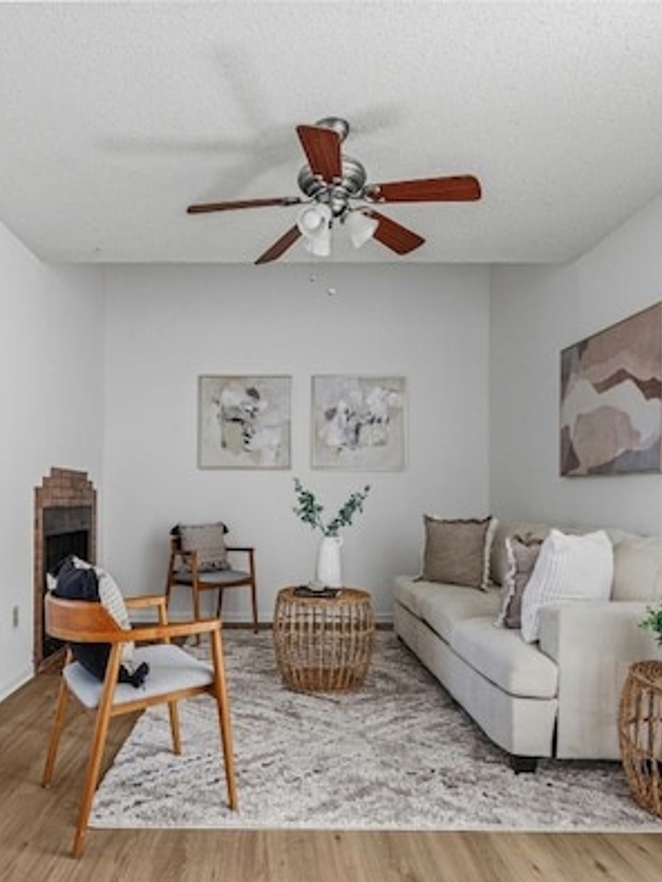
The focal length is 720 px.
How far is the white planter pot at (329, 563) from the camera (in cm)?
391.8
